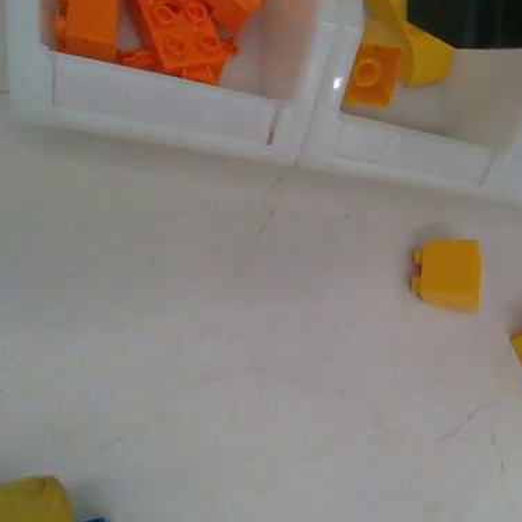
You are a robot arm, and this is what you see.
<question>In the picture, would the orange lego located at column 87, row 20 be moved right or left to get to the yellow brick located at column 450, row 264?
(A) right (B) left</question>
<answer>(A) right</answer>
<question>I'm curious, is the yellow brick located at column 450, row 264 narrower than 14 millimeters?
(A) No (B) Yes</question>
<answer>(A) No</answer>
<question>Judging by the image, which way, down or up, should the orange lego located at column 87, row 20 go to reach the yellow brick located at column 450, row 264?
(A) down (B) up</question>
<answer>(A) down</answer>
